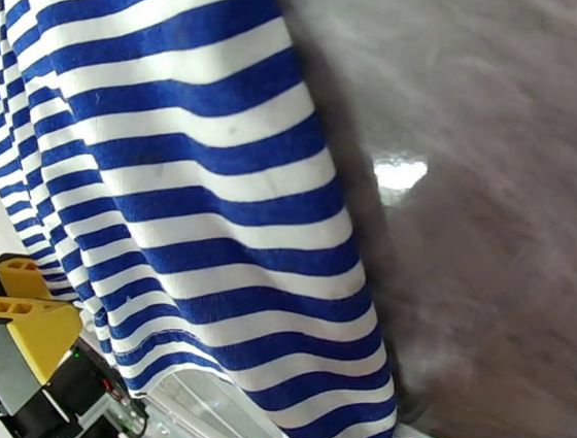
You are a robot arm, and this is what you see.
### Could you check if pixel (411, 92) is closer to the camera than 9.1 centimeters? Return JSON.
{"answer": true}

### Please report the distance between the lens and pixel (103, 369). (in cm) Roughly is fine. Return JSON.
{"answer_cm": 42}

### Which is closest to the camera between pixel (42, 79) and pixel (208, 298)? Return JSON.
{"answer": "pixel (208, 298)"}

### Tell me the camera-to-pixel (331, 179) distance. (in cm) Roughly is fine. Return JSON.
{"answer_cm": 6}

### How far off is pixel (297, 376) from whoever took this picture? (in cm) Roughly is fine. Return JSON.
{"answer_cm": 7}

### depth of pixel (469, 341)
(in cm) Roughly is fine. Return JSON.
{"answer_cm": 6}

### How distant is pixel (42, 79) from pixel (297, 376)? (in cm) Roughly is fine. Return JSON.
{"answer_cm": 9}

